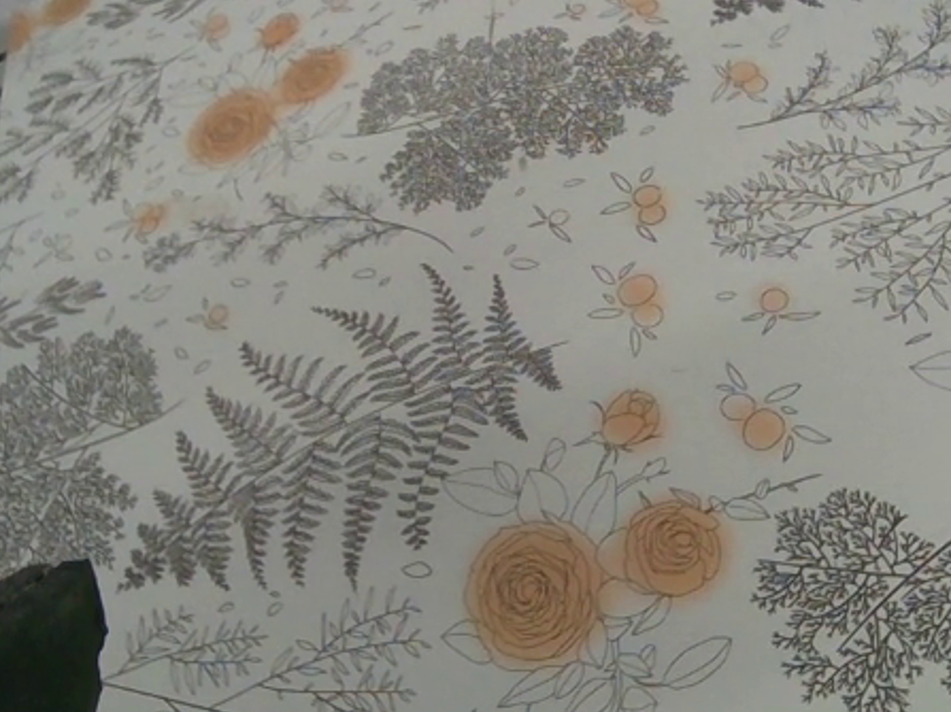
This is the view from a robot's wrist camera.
Q: Would you need to slide right to line up with the flowery cloth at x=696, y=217?
(A) No
(B) Yes
A: B
Q: Forward gap along the approach axis between gripper tips and the flowery cloth?
(A) 103 mm
(B) 49 mm
(C) 24 mm
(D) 215 mm
A: D
